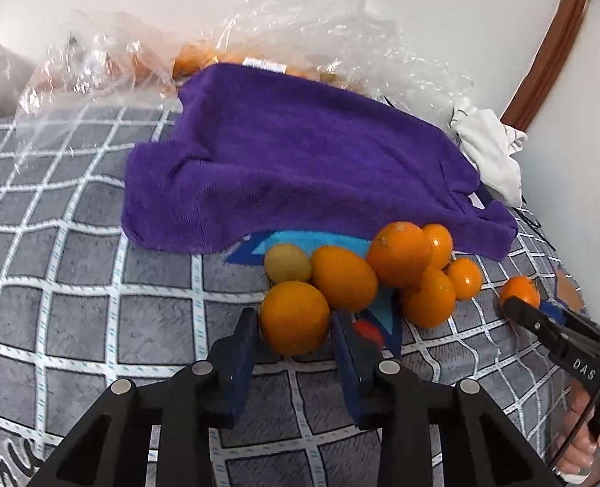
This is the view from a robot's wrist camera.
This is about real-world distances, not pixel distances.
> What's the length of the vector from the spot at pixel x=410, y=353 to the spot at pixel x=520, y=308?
11.3 centimeters
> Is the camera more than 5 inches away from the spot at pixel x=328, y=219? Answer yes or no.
yes
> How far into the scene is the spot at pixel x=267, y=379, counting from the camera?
11.2 centimeters
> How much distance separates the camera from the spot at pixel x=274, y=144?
22.6 centimeters
